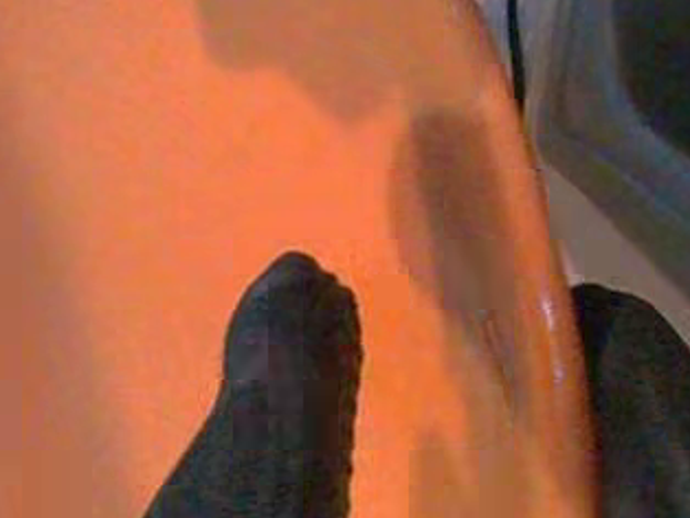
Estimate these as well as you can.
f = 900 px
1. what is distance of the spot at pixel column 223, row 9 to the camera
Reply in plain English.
I'd say 14.2 centimetres.
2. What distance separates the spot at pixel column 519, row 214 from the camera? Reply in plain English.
Approximately 8.3 centimetres.
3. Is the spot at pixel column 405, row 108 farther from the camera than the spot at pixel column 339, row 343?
Yes.
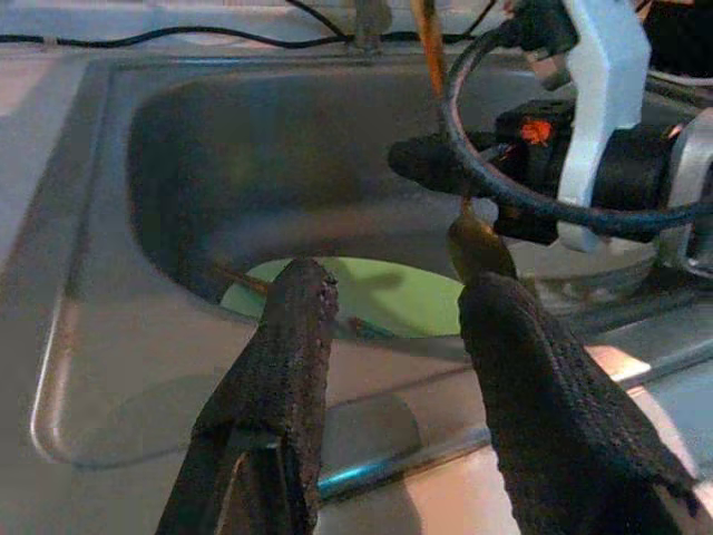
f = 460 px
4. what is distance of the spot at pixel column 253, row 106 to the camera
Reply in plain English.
I'd say 39.0 centimetres.
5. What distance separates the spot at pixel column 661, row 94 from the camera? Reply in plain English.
Approximately 43.0 centimetres.
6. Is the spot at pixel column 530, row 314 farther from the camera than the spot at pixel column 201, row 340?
No.
